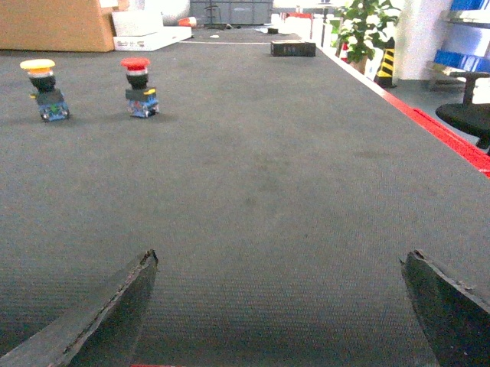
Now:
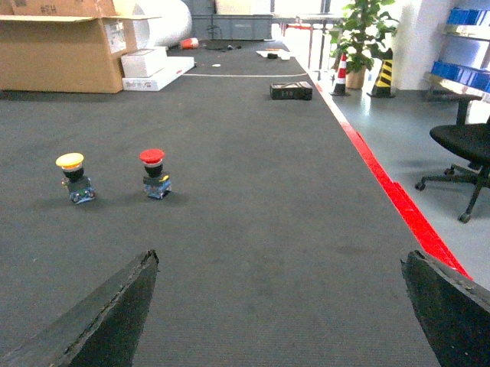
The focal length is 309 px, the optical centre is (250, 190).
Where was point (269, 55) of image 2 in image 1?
[270, 30]
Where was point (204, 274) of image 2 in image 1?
[192, 172]
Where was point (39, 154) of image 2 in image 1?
[13, 88]
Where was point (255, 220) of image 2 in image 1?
[255, 133]
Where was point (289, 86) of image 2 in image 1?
[291, 42]
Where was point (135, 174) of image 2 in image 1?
[118, 101]
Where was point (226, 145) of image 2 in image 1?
[223, 85]
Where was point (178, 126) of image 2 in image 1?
[171, 72]
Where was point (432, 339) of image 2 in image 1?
on the gripper
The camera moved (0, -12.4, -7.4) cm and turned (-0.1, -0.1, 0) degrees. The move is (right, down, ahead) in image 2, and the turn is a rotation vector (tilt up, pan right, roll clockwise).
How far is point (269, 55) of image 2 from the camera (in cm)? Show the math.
Match in image 1: (270, 30)
Lens distortion: small
Corrected for the turn = (270, 30) rotated by (0.1, 0.1, 0) degrees = (271, 29)
Shift in y = 29 - 55 = -26 px
Pixels from centre = 29 - 190 = -161 px
Depth = (focal length * move down - pixels from centre * move ahead) / shift = (309 * (-12.4) - (-161) * (-7.4)) / (-26) = (-3831.6 - 1191.4) / (-26) = -5023 / (-26) = 193.2 cm
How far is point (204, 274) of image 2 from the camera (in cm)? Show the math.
Match in image 1: (192, 172)
Lens distortion: small
Corrected for the turn = (192, 172) rotated by (0.1, 0.1, 0) degrees = (193, 171)
Shift in y = 171 - 274 = -103 px
Pixels from centre = 171 - 190 = -19 px
Depth = (focal length * move down - pixels from centre * move ahead) / shift = (309 * (-12.4) - (-19) * (-7.4)) / (-103) = (-3831.6 - 140.6) / (-103) = -3972.2 / (-103) = 38.6 cm
